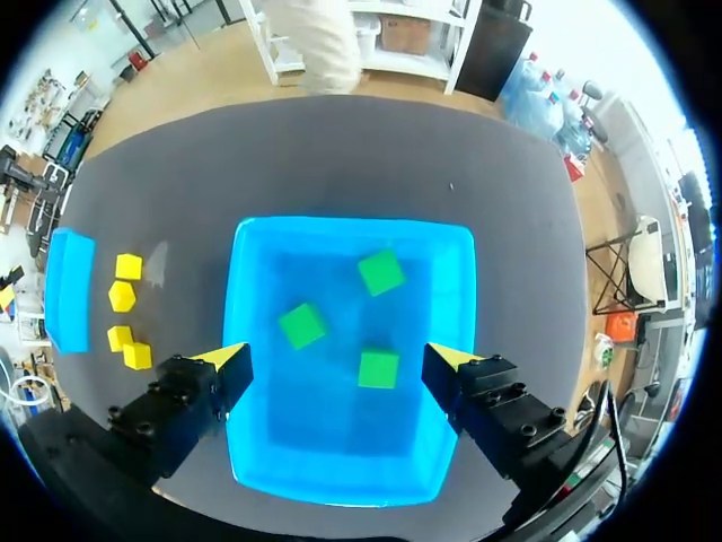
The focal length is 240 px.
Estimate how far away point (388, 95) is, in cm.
108.0
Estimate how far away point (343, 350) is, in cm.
20.8
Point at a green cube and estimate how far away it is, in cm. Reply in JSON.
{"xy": [381, 273], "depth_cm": 18.2}
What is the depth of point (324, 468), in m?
0.184
